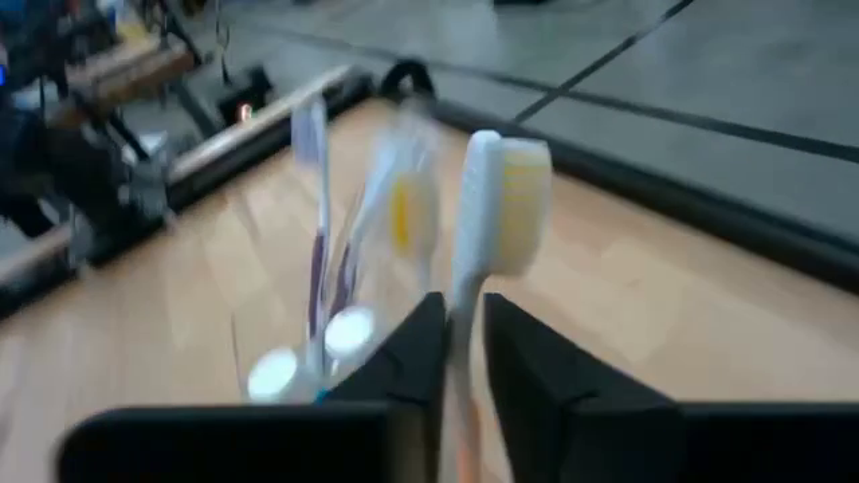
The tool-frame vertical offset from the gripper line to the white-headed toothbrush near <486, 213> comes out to 29 mm up.
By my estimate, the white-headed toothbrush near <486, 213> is 89 mm from the camera.
